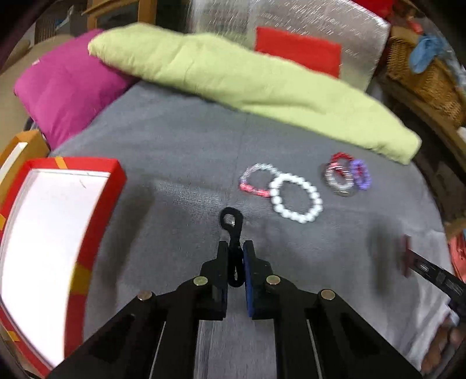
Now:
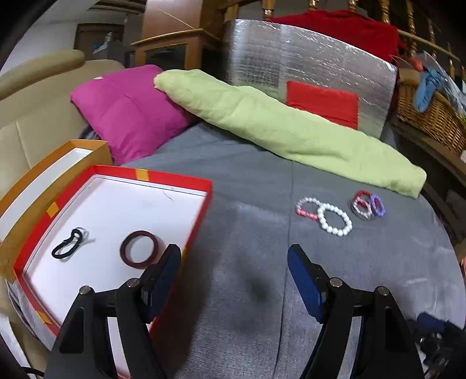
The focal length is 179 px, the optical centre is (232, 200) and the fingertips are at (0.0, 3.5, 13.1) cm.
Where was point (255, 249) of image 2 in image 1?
[172, 245]
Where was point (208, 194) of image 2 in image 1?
[112, 177]
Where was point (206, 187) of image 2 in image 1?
[115, 168]
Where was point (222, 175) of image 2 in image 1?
[148, 144]
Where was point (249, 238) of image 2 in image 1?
[165, 229]
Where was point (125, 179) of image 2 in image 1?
[51, 169]
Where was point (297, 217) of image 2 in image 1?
[240, 195]
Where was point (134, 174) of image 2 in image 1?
[56, 164]
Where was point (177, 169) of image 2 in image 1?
[99, 144]
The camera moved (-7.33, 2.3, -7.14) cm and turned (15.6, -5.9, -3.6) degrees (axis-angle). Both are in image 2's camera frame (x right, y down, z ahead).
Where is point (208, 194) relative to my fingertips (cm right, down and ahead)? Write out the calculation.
Same point in image 1: (112, 177)
Lens distortion: too large to triangulate
Estimated depth ≈ 23.0 cm
Right of the camera = (x - centre x) × depth / focal length = (208 - 232) × 23.0 / 179 = -3.1 cm
Down from the camera = (y - centre y) × depth / focal length = (194 - 200) × 23.0 / 179 = -0.8 cm
From the fingertips = (right, down, depth) - fingertips = (-3.1, -0.8, 23.0) - (0.0, 3.5, 13.1) = (-3.1, -4.3, 9.9) cm
Between the fingers? no
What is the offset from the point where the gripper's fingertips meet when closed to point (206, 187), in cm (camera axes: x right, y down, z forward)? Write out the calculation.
Same point in image 1: (115, 168)
Lens distortion: too large to triangulate
Estimated depth ≈ 25.4 cm
Right of the camera = (x - centre x) × depth / focal length = (206 - 232) × 25.4 / 179 = -3.7 cm
Down from the camera = (y - centre y) × depth / focal length = (187 - 200) × 25.4 / 179 = -1.8 cm
From the fingertips = (right, down, depth) - fingertips = (-3.7, -1.8, 25.4) - (0.0, 3.5, 13.1) = (-3.7, -5.3, 12.3) cm
Between the fingers? no
